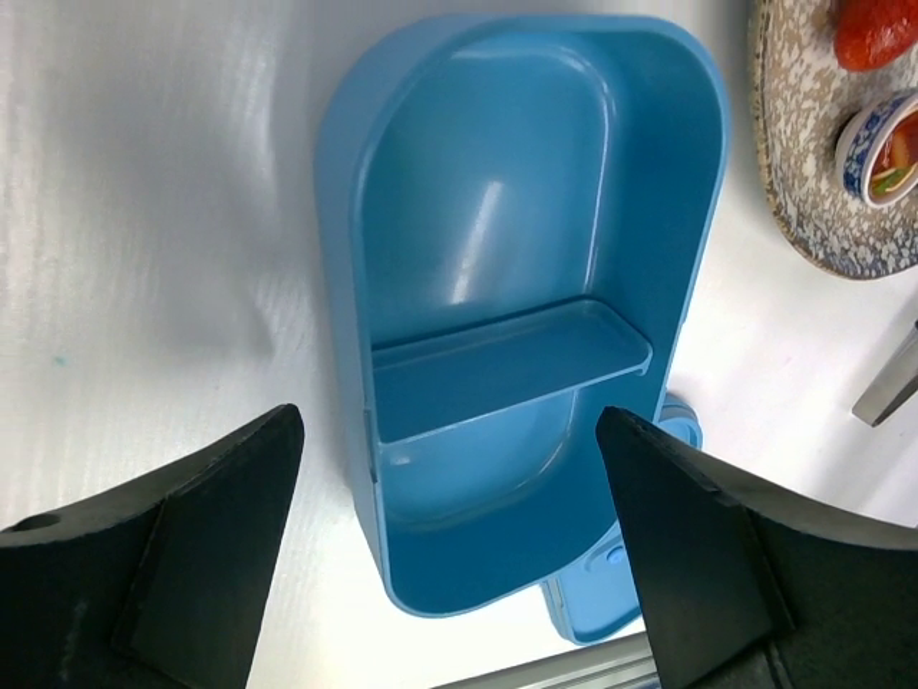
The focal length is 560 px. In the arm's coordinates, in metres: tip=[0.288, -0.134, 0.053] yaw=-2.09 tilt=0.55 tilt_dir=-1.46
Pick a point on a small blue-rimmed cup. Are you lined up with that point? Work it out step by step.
Small blue-rimmed cup: at (868, 129)
Going straight down, the gripper lands at: (412, 366)
Gap right in the picture ≈ 0.171 m
Gap up in the picture ≈ 0.061 m
Picture right, in the arm's axes = (cos(yaw), sin(yaw)) = (cos(-2.09), sin(-2.09)) = (-0.496, -0.868)
Picture up, in the arm's axes = (-sin(yaw), cos(yaw)) = (0.868, -0.496)
Move = gap right × picture right + gap up × picture up = 0.171 × (-0.496, -0.868) + 0.061 × (0.868, -0.496) = (-0.032, -0.179) m
Goal = tip + move = (0.288, -0.134) + (-0.032, -0.179) = (0.256, -0.313) m
Length of the move = √((-0.032)² + (-0.179)²) = 0.182 m
Lined up (within 0.02 m)? 0.182 ≥ 0.02, so no
